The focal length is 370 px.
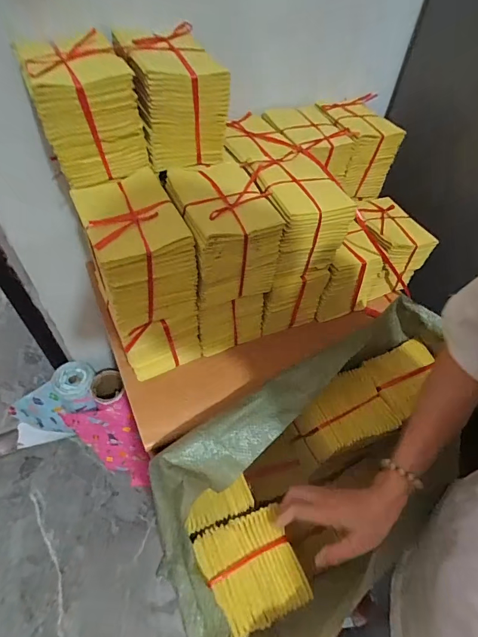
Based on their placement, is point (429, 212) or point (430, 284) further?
point (430, 284)

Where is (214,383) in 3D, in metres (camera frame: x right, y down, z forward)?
(-0.042, 0.113, 0.648)

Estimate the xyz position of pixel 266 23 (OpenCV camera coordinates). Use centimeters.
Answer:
(4.2, -44.3, 55.5)

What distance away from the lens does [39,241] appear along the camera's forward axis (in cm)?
73.9

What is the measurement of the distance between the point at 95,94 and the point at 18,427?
4.156ft

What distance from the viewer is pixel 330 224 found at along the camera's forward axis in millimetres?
553

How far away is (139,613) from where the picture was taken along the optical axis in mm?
1021

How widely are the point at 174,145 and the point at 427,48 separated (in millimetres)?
625

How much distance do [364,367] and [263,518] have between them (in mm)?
301

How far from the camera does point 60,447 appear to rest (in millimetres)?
1311

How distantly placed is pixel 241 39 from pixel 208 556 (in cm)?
79.6

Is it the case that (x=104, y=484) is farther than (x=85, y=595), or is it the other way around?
(x=104, y=484)

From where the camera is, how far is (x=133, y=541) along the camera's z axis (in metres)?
1.17

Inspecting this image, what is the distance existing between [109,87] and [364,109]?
0.58 m

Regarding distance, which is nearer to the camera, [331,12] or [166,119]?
[331,12]

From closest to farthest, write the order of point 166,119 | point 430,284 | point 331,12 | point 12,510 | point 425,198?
point 331,12, point 166,119, point 425,198, point 430,284, point 12,510

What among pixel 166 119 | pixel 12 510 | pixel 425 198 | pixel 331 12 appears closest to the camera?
pixel 331 12

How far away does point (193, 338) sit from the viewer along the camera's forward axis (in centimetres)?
62.1

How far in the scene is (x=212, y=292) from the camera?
55.1cm

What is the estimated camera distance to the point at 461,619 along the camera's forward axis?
372mm

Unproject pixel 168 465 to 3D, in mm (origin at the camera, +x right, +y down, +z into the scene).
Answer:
(-95, 197, 495)

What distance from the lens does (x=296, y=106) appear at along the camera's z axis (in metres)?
0.71

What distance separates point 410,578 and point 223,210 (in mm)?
555
